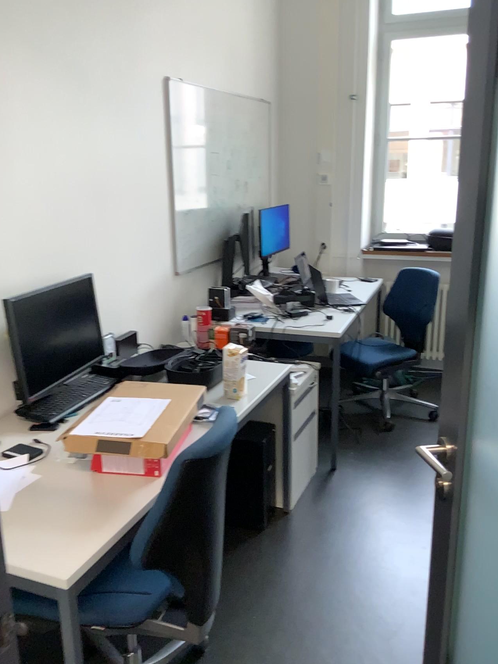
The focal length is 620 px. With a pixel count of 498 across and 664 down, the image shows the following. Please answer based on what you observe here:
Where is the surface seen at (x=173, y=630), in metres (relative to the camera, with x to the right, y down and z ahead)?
(-0.25, 0.97, 2.05)

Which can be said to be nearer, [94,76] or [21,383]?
[21,383]

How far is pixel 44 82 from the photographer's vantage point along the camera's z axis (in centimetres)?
229

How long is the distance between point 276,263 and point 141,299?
170cm

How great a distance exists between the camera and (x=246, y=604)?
2354mm

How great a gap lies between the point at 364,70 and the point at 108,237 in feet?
8.89

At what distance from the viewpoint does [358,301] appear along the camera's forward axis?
3.97 metres

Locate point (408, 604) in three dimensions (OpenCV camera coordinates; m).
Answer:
(0.59, 1.01, 2.34)

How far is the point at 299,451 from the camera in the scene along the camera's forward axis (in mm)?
3049

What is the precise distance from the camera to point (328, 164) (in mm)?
4638

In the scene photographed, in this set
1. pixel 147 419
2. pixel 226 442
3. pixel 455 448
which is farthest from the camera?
pixel 147 419

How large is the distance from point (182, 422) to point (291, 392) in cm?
100

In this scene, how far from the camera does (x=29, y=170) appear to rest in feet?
7.44

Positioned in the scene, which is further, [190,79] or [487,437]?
[190,79]

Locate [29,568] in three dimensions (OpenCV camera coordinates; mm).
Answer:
(-499, 539, 1421)

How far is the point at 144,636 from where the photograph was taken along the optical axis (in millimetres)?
2171

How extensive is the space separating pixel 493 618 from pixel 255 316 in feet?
8.24

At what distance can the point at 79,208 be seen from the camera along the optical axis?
8.42 ft

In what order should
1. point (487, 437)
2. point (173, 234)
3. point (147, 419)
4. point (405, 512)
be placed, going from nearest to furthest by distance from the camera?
point (487, 437), point (147, 419), point (405, 512), point (173, 234)

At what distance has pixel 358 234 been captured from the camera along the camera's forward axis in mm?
4840

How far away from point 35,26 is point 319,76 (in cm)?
275

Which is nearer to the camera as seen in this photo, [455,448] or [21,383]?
[455,448]

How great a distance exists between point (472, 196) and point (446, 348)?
1.00 feet
